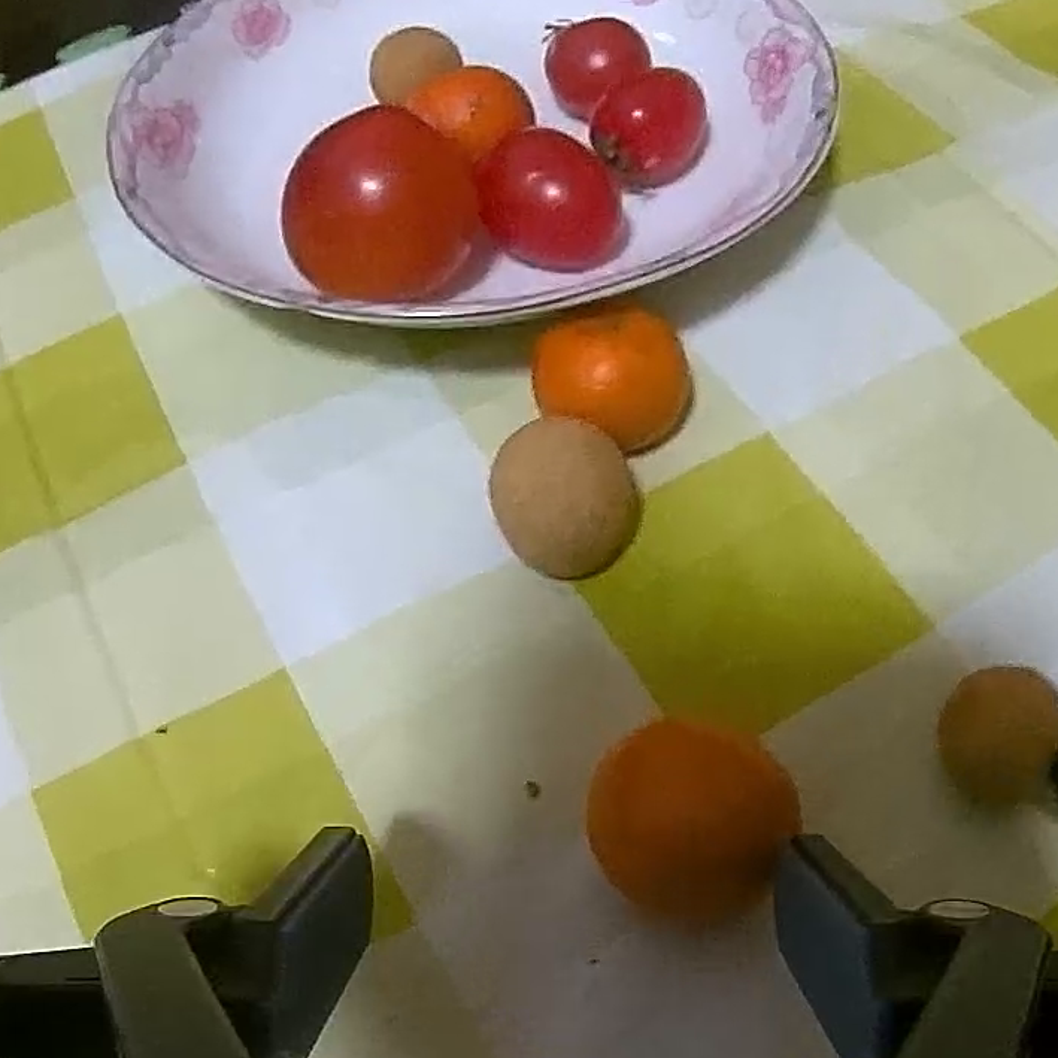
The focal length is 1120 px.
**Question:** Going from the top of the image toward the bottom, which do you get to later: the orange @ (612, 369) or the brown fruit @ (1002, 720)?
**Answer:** The brown fruit

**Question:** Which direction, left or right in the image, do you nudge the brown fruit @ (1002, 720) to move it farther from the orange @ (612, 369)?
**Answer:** Right

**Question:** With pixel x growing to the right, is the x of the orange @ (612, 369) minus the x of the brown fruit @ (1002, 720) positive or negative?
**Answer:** Negative

